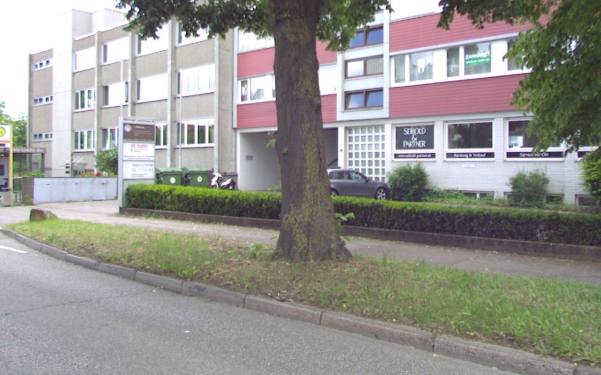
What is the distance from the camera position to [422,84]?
23.7m

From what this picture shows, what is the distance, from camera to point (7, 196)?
22560 millimetres

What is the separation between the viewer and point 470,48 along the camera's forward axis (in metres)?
22.5

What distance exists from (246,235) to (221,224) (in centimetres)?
173

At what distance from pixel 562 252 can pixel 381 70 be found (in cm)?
1943

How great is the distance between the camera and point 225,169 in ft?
104

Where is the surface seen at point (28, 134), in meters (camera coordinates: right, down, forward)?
(-25.36, -4.83, 49.96)

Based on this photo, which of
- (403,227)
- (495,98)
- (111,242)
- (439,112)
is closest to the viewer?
(111,242)

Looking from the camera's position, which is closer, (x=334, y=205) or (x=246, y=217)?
(x=334, y=205)

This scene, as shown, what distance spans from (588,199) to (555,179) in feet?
4.27

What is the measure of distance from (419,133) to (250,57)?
39.3 feet

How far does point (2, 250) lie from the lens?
38.2 feet

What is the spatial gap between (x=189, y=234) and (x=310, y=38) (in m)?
7.19

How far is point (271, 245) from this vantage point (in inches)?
427

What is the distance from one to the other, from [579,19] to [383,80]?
1818cm

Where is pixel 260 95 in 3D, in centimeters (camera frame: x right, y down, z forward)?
(-233, -528, 3120)

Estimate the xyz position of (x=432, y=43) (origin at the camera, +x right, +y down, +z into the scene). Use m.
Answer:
(5.84, -6.21, 23.19)

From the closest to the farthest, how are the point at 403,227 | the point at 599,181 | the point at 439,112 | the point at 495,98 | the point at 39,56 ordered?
the point at 403,227 → the point at 599,181 → the point at 495,98 → the point at 439,112 → the point at 39,56

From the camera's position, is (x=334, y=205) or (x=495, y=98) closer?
(x=334, y=205)

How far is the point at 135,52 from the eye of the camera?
37939 mm

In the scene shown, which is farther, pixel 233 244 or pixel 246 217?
pixel 246 217

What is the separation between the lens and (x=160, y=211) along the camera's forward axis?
1672 centimetres

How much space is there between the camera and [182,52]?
3421cm
